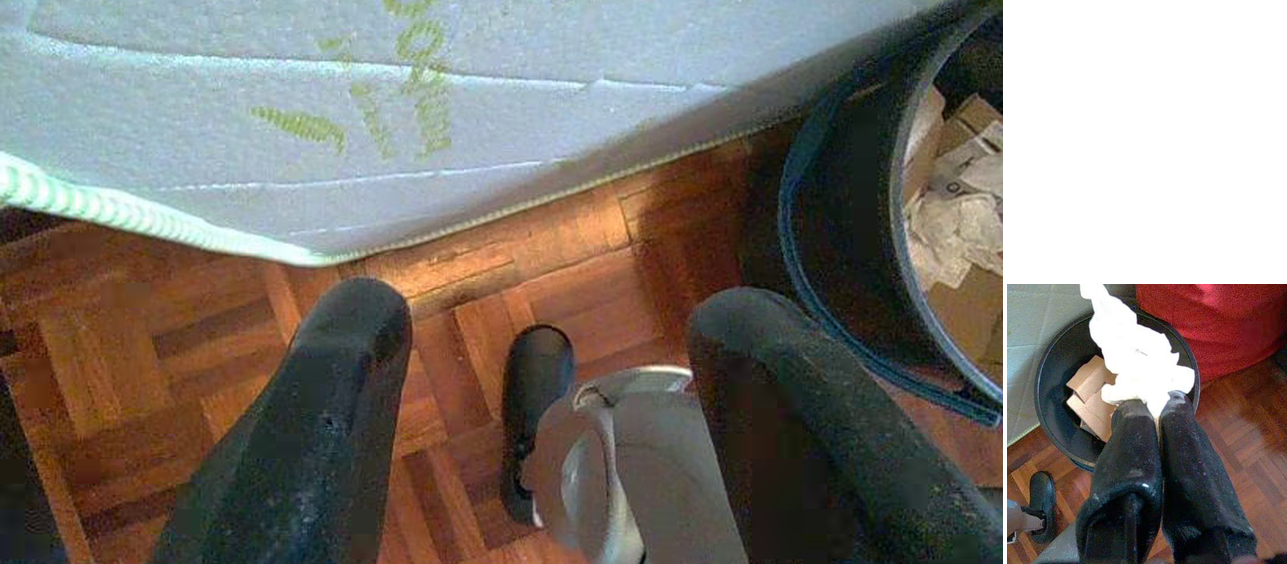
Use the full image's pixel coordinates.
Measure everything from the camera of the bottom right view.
farther from camera (the black bin located at column 1049, row 371 vs pixel column 1016, row 305): the black bin located at column 1049, row 371
closer to viewer the red cushion located at column 1236, row 319 vs the cardboard scraps located at column 1087, row 395: the red cushion
camera depth of the wood floor located at column 1253, row 459: 65 cm
sensor-to-pixel column 1145, row 422 distance: 7 cm
depth order pixel column 1177, row 389 vs pixel column 1104, row 414 - farther: pixel column 1104, row 414
closer to viewer pixel column 1131, row 370 vs pixel column 1220, row 371: pixel column 1131, row 370
the black bin located at column 1049, row 371 → the red cushion located at column 1236, row 319 length: 37 cm
pixel column 1022, row 406 distance from lens: 55 cm
